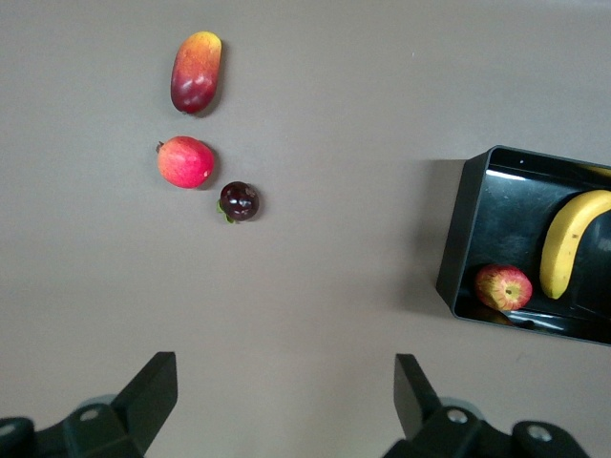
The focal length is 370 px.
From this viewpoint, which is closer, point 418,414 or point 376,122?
point 418,414

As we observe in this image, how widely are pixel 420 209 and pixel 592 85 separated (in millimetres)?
322

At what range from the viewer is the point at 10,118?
1.943ft

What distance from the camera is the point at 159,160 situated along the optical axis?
1.767 feet

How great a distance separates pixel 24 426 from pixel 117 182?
57.2cm

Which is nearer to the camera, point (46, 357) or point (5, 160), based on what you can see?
point (5, 160)

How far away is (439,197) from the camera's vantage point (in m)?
0.594

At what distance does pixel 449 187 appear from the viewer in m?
0.592

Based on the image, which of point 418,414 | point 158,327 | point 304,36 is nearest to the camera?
point 418,414

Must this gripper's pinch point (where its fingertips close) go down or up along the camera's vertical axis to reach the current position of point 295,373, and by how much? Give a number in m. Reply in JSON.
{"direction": "down", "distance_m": 0.179}

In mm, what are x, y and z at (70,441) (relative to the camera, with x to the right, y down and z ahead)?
(-61, 53, 94)

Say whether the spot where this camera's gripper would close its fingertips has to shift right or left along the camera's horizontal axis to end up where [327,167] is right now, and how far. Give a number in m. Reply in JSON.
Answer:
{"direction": "right", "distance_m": 0.041}

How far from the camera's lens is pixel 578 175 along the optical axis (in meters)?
0.549

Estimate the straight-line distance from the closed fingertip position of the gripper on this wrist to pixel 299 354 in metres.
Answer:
0.488

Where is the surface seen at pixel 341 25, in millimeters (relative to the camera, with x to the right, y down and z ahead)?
(50, -321, 567)

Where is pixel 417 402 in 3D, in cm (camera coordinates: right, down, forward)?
(3.5, 5.4, 11.7)

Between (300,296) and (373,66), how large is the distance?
38.5cm

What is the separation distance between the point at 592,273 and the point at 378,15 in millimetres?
539

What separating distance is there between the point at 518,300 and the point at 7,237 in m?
0.824

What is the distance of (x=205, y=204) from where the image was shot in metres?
0.603

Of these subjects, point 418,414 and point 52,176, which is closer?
point 418,414

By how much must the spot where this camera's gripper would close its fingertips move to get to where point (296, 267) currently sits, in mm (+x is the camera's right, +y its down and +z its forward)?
(-10, -5, 448)

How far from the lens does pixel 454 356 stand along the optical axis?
625 millimetres

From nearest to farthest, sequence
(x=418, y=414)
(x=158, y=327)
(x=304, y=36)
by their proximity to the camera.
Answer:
(x=418, y=414), (x=304, y=36), (x=158, y=327)

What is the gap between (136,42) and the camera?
57.6cm

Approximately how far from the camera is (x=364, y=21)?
565 mm

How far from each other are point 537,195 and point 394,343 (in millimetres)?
334
